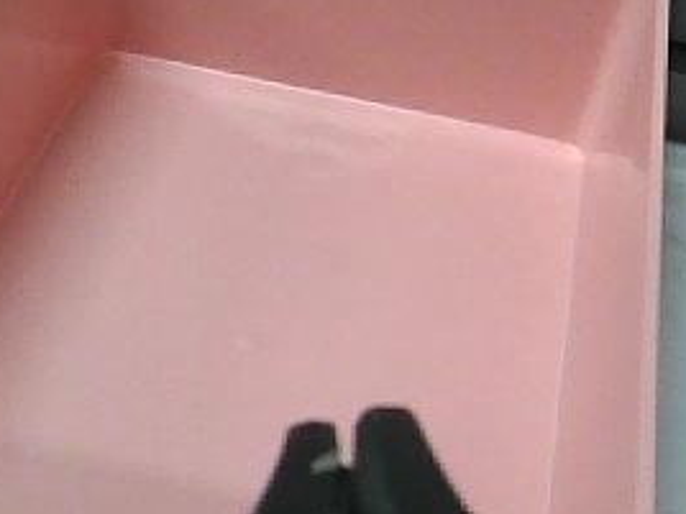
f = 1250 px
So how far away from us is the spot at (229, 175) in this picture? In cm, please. 49.5 centimeters
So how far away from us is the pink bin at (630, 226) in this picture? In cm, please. 38.9 centimeters
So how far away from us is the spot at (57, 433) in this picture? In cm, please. 40.0 centimeters
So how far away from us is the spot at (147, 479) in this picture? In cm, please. 39.0 centimeters
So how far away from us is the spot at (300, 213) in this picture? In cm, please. 48.2 centimeters
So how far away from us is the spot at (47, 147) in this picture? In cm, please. 49.7 centimeters
